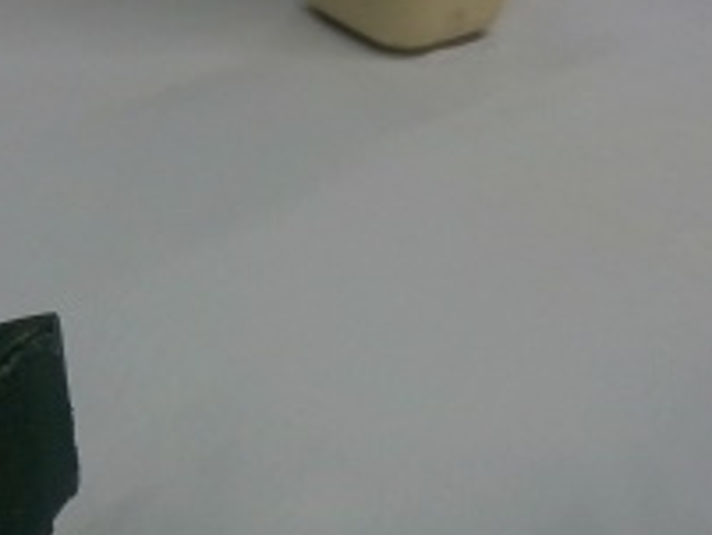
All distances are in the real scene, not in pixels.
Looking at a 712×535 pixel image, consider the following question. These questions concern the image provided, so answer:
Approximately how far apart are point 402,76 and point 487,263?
135mm

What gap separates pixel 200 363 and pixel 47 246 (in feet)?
0.22

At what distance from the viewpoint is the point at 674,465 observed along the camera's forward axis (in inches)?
7.49

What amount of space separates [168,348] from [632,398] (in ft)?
0.41

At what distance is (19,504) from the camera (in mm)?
77

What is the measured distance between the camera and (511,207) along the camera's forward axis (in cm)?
27.6

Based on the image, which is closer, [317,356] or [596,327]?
[317,356]

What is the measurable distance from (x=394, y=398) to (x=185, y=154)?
0.13 m

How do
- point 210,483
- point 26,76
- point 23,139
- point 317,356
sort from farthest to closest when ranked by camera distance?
point 26,76 → point 23,139 → point 317,356 → point 210,483

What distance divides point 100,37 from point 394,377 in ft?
0.76

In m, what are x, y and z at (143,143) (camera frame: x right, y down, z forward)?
(-0.077, -0.044, 0.284)

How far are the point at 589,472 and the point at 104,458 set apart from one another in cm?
11.7

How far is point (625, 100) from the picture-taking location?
0.36 metres

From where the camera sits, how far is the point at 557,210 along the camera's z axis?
0.28 meters

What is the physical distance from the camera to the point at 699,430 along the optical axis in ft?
0.66

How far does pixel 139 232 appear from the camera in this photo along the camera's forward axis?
0.798ft

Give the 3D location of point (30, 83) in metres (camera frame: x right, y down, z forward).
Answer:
(-0.128, -0.072, 0.311)

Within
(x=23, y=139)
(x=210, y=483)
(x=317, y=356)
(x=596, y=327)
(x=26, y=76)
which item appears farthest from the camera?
(x=26, y=76)

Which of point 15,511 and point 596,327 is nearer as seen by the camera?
point 15,511

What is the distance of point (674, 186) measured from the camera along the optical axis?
0.30 m

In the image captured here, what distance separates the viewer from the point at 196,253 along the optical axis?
238mm

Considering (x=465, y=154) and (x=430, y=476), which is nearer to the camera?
(x=430, y=476)

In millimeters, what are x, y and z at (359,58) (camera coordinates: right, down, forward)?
(2, -96, 362)
